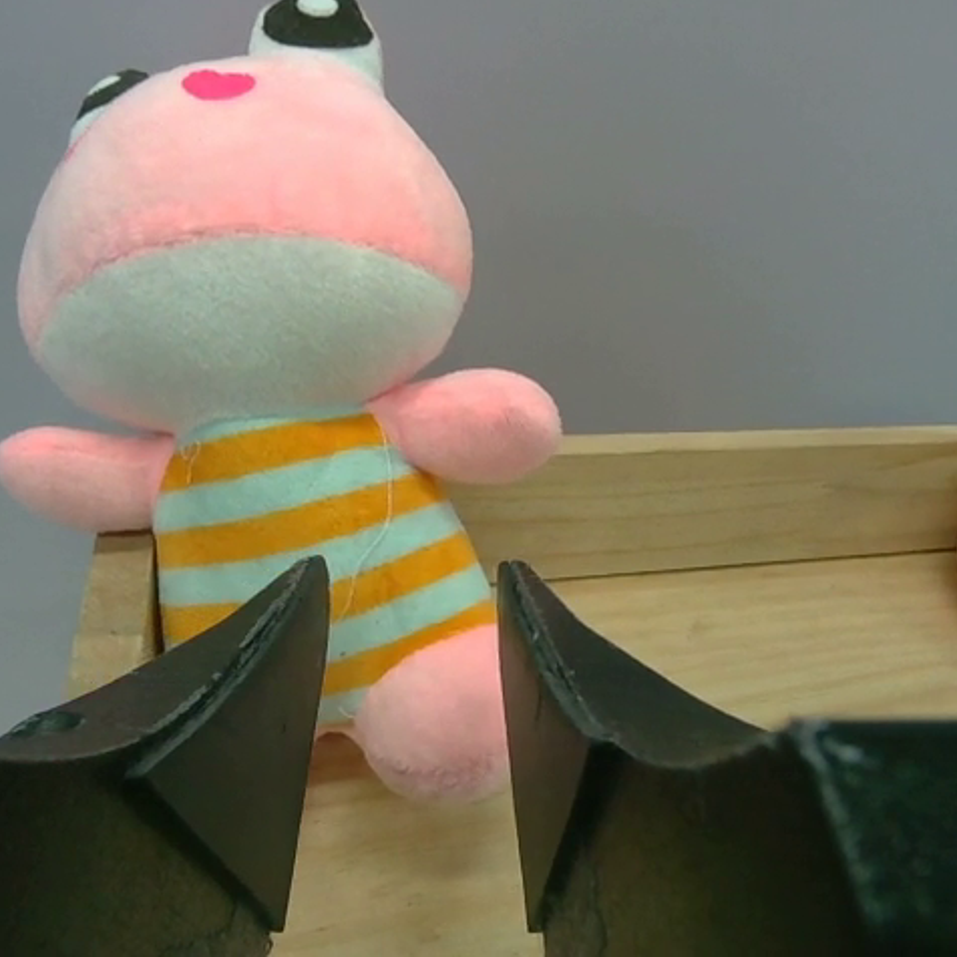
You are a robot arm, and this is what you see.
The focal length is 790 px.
### Which of the striped outfit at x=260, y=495 or the upper-centre striped doll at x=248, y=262 has the larger y coordinate if y increases upward in the image?
[1] the upper-centre striped doll
[2] the striped outfit
[1] the upper-centre striped doll

### Is the strip of image to the left of the upper-centre striped doll narrower than the strip to its right?
[1] no
[2] yes
[2] yes

